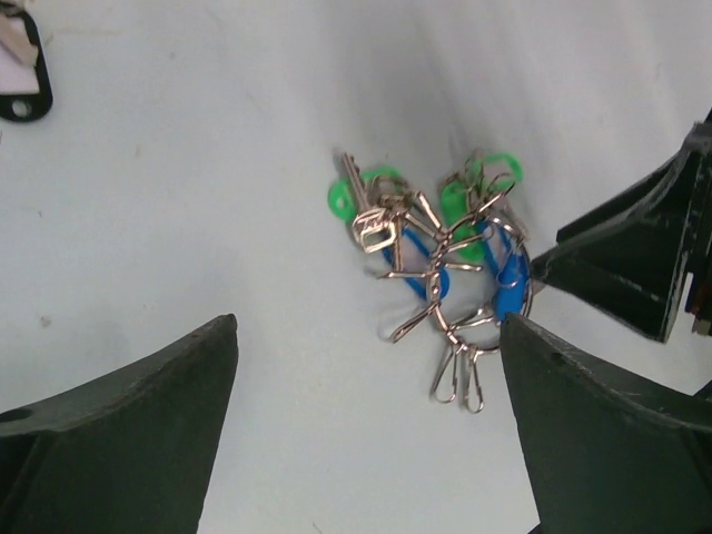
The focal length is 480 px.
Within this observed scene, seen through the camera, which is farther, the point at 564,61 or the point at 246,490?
the point at 564,61

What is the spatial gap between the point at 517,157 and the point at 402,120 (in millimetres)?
94

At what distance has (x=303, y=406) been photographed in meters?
0.225

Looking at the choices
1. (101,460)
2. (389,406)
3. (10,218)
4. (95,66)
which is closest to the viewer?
(101,460)

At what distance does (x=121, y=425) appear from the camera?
0.082 meters

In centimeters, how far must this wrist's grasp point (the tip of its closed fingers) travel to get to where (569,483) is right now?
7.1

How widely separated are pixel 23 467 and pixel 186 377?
0.049 metres

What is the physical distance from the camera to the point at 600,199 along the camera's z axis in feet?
1.177

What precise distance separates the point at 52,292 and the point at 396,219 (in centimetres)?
16.0

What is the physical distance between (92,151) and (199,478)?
0.147 meters

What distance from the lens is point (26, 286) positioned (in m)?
0.183

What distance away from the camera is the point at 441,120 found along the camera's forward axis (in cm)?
29.4

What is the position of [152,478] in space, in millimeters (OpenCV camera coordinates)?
(-39, 41, 93)

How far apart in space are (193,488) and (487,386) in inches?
8.01

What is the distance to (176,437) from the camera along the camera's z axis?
104 mm

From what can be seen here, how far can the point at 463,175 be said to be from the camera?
0.295 m

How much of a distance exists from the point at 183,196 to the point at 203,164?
0.059 feet

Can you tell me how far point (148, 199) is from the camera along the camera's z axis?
0.207 meters

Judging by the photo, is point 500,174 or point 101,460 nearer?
point 101,460

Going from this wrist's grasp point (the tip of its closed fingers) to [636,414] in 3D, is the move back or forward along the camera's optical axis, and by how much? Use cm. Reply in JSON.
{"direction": "back", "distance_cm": 7.6}

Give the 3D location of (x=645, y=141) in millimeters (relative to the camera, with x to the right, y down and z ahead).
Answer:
(252, -109, 403)

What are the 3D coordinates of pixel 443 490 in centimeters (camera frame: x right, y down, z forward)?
(4.7, 12.0, 25.5)

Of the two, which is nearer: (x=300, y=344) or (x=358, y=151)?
(x=300, y=344)

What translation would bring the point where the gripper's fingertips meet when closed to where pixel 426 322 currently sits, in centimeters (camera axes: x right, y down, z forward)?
(3.6, 1.1, 11.7)

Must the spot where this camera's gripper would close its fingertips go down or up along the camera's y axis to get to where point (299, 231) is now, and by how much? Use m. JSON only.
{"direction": "up", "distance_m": 0.037}

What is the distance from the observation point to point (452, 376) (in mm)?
268

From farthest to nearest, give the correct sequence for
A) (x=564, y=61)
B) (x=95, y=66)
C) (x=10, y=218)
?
(x=564, y=61) → (x=95, y=66) → (x=10, y=218)
